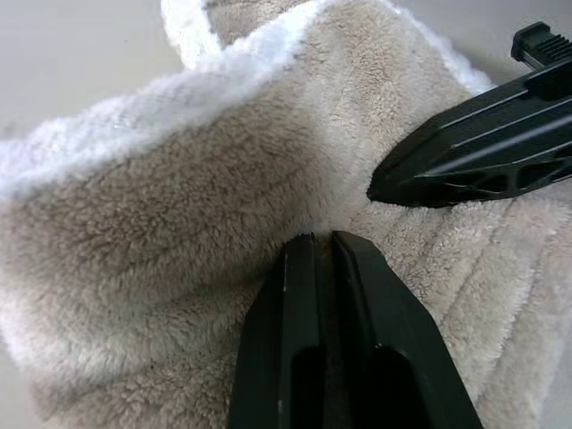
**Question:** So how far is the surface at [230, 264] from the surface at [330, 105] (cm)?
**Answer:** roughly 5.2 centimetres

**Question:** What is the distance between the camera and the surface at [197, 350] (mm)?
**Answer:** I'd estimate 72 millimetres.

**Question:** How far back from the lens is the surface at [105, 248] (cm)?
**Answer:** I'd estimate 6.3 centimetres.

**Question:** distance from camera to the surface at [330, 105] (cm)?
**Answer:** Approximately 9.6 centimetres.

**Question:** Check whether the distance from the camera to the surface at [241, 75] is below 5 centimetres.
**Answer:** No.

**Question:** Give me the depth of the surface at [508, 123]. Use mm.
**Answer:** Approximately 100 millimetres.

